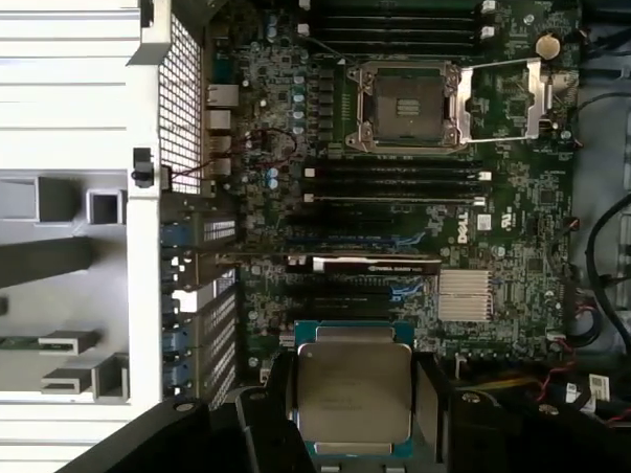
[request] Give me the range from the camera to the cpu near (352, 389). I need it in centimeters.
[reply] approximately 15.5 cm
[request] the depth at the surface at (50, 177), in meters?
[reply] approximately 0.379 m
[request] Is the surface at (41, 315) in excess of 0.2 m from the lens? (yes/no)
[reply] yes
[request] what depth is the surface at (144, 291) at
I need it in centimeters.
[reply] approximately 21.0 cm
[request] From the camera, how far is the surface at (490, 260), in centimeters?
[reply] approximately 35.6 cm
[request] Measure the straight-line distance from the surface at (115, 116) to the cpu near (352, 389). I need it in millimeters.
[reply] approximately 340 mm
